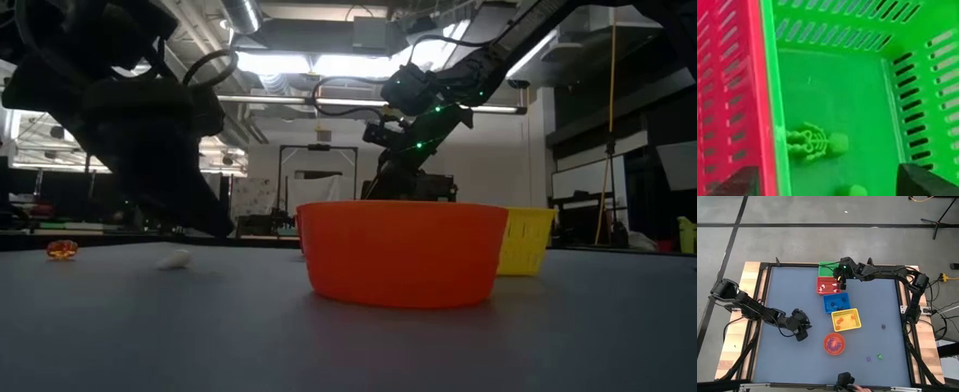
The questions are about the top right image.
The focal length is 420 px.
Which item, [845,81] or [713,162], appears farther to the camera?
[845,81]

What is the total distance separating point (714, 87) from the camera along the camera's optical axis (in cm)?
16.9

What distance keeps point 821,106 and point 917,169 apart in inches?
4.60

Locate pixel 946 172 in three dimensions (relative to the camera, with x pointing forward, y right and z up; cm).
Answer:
(21.1, 5.7, -3.7)

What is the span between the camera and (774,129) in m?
0.139

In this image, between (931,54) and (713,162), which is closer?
(713,162)

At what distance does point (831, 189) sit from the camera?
20.1cm

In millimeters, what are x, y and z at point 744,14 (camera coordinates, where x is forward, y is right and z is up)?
(155, -31, 31)

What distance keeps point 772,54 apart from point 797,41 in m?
0.067

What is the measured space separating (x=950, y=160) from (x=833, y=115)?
0.201 feet

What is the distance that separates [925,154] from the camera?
0.223 meters

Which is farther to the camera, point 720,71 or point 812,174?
point 812,174

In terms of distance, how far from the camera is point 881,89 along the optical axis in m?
0.238

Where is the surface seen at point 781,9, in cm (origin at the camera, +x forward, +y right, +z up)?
(19.1, -2.2, 4.0)

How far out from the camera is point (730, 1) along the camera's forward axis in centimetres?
16.5

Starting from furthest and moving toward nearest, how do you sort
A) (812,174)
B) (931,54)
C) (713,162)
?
1. (931,54)
2. (812,174)
3. (713,162)

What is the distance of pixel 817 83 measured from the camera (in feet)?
0.718

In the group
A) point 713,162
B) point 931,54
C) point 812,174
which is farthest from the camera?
point 931,54

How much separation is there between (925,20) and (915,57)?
0.021 m

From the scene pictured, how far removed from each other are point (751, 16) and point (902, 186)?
3.33 inches

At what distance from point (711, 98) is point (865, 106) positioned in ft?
0.292

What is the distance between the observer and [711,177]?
164 mm

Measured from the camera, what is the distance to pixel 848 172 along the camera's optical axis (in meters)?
0.209
